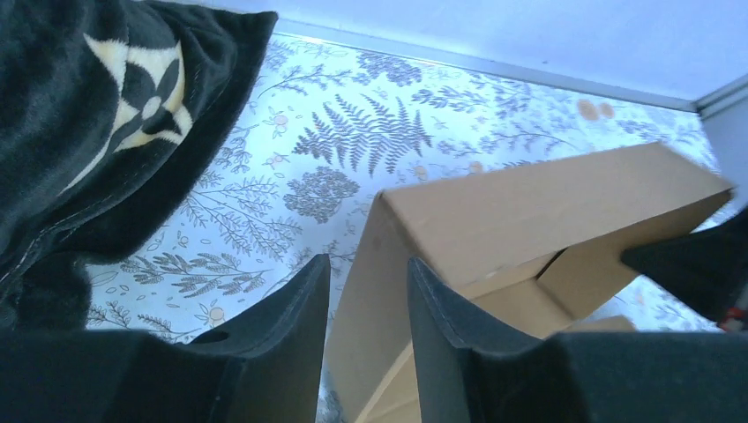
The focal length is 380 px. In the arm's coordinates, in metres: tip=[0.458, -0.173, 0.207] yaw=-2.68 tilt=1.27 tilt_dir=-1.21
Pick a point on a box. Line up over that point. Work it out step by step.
Box: pixel (523, 231)
Going straight down, the gripper lands at: (297, 319)
Error right in the image ≈ 0.081 m
Error up in the image ≈ 0.023 m
Image right, in the arm's axes = (cos(yaw), sin(yaw)) = (cos(-2.68), sin(-2.68)) = (-0.895, -0.445)
Image up, in the arm's axes = (-sin(yaw), cos(yaw)) = (0.445, -0.895)
Move = error right * image right + error up * image up = 0.081 * (-0.895, -0.445) + 0.023 * (0.445, -0.895) = (-0.062, -0.057) m
Goal = tip + move = (0.458, -0.173) + (-0.062, -0.057) = (0.396, -0.230) m
Length of the move = sqrt((-0.062)^2 + (-0.057)^2) = 0.084 m
Lined up to begin with (within 0.02 m)? 0.084 >= 0.02, so no
